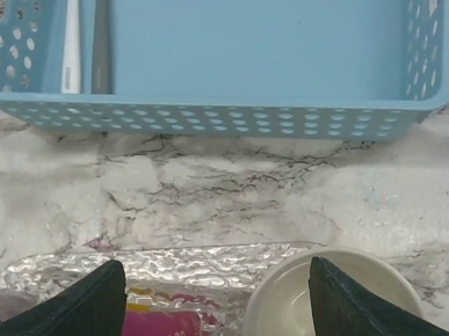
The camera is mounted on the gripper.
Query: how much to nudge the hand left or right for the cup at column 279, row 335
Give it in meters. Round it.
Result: 0.03m to the right
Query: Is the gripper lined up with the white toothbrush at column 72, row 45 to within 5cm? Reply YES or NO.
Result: NO
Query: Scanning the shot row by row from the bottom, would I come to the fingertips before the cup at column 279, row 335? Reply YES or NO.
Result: NO
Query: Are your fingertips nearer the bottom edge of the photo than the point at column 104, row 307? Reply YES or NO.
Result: NO
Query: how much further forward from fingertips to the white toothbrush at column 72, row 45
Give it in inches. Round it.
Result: 9in
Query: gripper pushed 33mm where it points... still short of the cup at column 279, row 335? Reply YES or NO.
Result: NO
